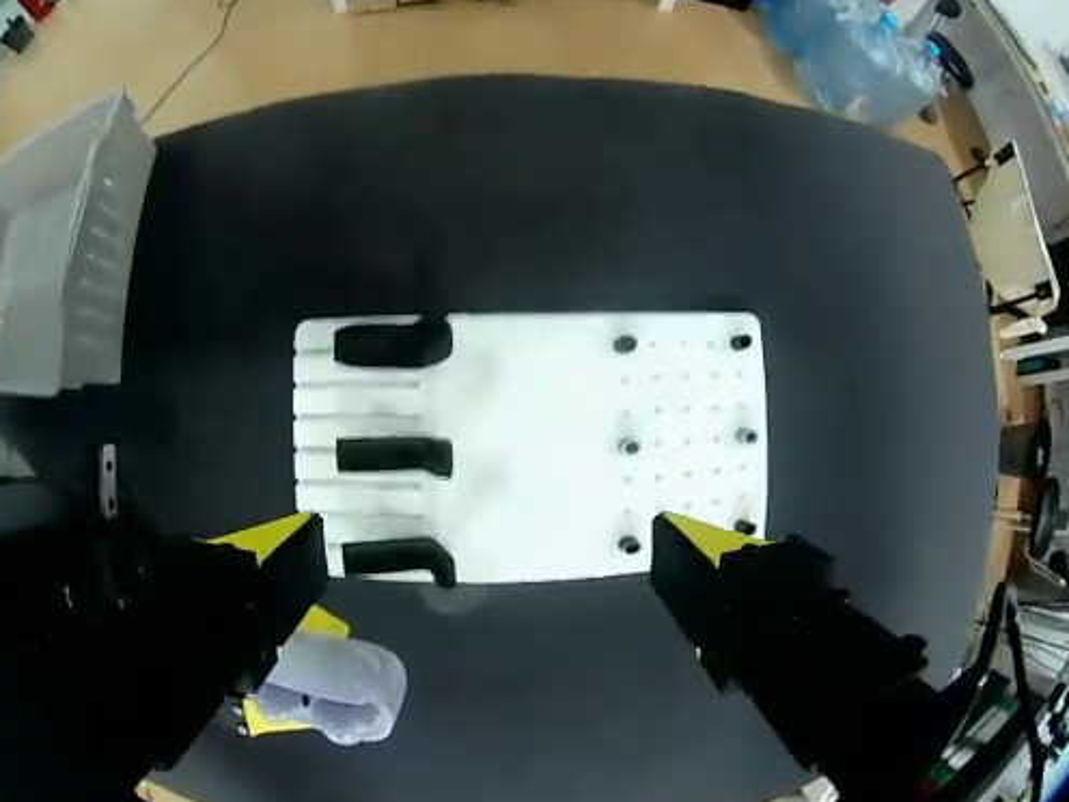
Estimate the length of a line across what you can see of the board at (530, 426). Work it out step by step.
Physical size ≈ 15.7 cm
Endpoints: (530, 315), (530, 581)
Size in pixels = 581 − 315 = 266 px
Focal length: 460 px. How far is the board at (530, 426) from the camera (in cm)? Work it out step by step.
Depth = focal length × physical size ÷ size in pixels = 460 × 15.7 ÷ 266 = 27.2 cm
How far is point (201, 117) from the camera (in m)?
1.118
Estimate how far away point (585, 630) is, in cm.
24.9
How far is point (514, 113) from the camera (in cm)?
28.9
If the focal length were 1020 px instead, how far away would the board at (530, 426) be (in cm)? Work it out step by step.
Depth = focal length × physical size ÷ size in pixels = 1020 × 15.7 ÷ 266 = 60.2 cm
